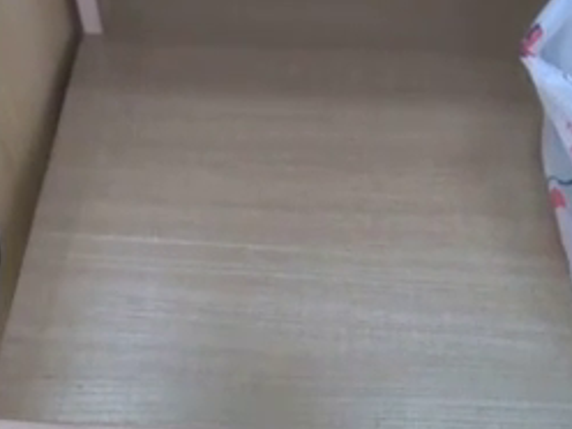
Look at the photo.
Q: Could you estimate how far the spot at pixel column 86, row 128 is from the camera (centimeters)? Number only.
A: 53.8
Q: Need depth of the spot at pixel column 393, row 379 from the camera. Give it in centimeters. Number only.
A: 44.0
Q: Does the spot at pixel column 51, row 370 lie farther from the camera than the spot at pixel column 257, row 123? (Y/N)
A: N
Q: In the actual world, the spot at pixel column 51, row 370 is how far from the spot at pixel column 393, row 379 (centimeters)? Number only.
A: 19.5
